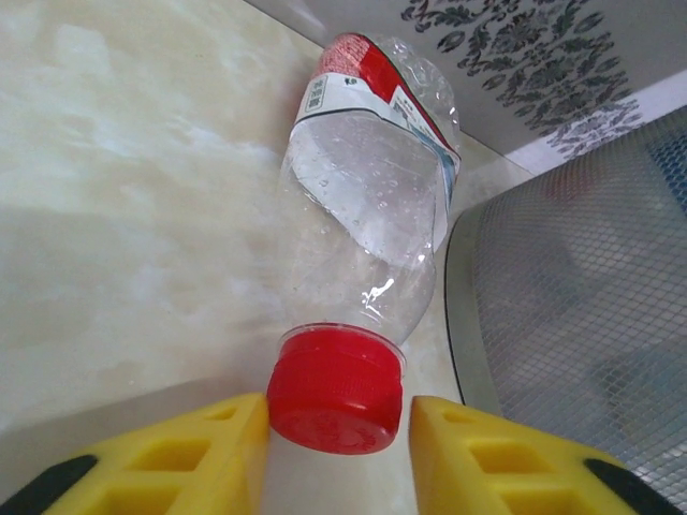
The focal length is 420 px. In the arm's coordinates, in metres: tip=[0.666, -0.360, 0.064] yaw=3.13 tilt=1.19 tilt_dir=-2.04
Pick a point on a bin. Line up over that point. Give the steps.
Bin: at (580, 300)
Where the gripper would land: (340, 415)
Gap right in the picture ≈ 0.107 m
Gap up in the picture ≈ 0.054 m
Picture right, in the arm's axes = (cos(yaw), sin(yaw)) = (cos(3.13), sin(3.13)) = (-1.000, 0.012)
Picture up, in the arm's axes = (-sin(yaw), cos(yaw)) = (-0.012, -1.000)
Move = gap right × picture right + gap up × picture up = 0.107 × (-1.000, 0.012) + 0.054 × (-0.012, -1.000) = (-0.108, -0.053) m
Goal = tip + move = (0.666, -0.360) + (-0.108, -0.053) = (0.558, -0.413) m
Length of the move = √((-0.108)² + (-0.053)²) = 0.120 m
Lined up before the move (within 0.02 m)? 0.120 ≥ 0.02, so no
